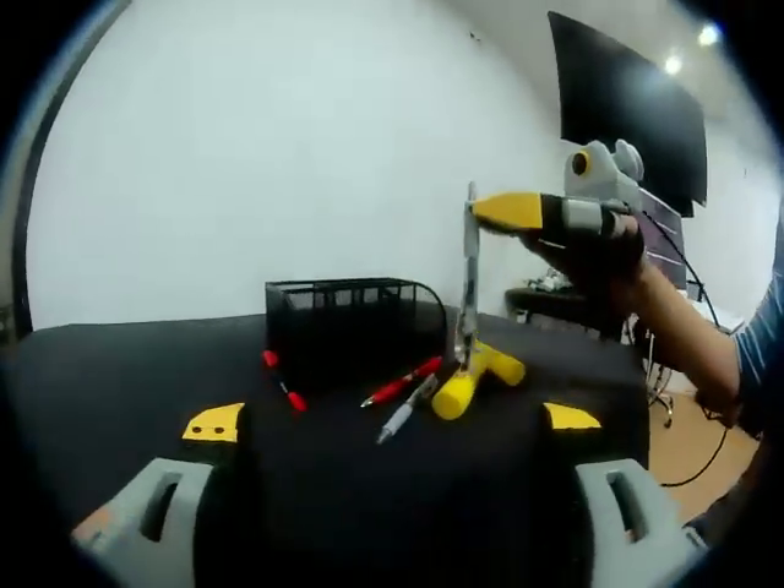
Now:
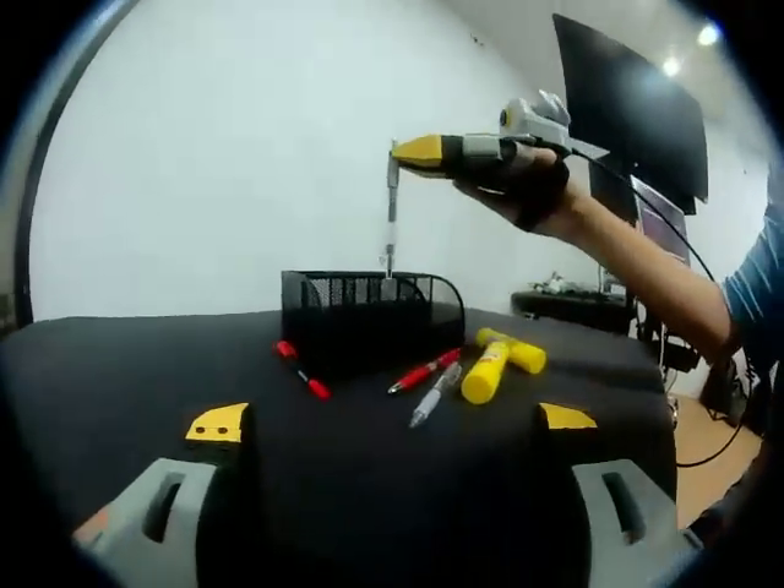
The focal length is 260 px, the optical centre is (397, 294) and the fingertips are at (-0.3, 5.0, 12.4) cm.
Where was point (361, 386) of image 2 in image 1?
[339, 398]
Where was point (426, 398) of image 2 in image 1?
[396, 414]
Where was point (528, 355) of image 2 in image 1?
[507, 368]
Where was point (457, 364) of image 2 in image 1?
[433, 376]
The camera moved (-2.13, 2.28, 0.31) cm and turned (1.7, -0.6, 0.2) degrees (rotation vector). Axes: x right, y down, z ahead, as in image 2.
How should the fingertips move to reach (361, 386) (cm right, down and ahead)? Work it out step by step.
In image 1: (339, 398)
Lens distortion: too large to triangulate
Estimated depth ~ 22.8 cm
Right of the camera ~ -3.3 cm
Down from the camera ~ 8.5 cm
Offset = (right, down, depth) - fingertips = (-3.3, 8.5, 22.8) - (-0.3, 5.0, 12.4) = (-3.0, 3.5, 10.4) cm
Between the fingers? no
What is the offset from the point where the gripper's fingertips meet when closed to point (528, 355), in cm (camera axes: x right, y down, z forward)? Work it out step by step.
In image 1: (507, 368)
Lens distortion: significant, but it mostly cancels in the depth
Corrected for the turn = (507, 368) rotated by (-1.7, 0.6, -0.2) degrees = (512, 376)
Disparity in y = 376 - 355 = 21 px
Pixels from centre = 376 - 294 = 82 px
Depth = (focal length * move down - pixels from centre * move ahead) / disparity = (260 * 2.28 - 82 * 0.31) / 21 = (592.8 - 25.42) / 21 = 567.38 / 21 = 27.0 cm
Right of the camera ~ 15.3 cm
Down from the camera ~ 7.2 cm
Offset = (right, down, depth) - fingertips = (15.3, 7.2, 27.0) - (-0.3, 5.0, 12.4) = (15.6, 2.2, 14.6) cm
Between the fingers? no
